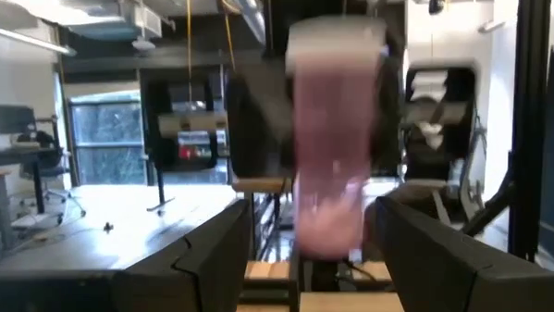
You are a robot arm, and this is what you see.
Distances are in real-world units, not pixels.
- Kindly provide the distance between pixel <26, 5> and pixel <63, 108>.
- 5 feet
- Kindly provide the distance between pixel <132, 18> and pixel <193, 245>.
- 16 feet
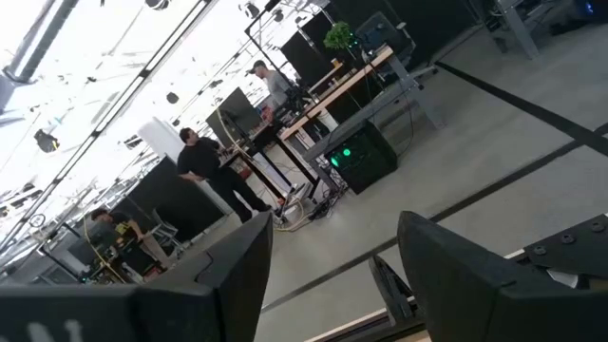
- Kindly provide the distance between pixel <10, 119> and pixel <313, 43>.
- 11 feet
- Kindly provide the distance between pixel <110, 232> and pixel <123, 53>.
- 8 feet
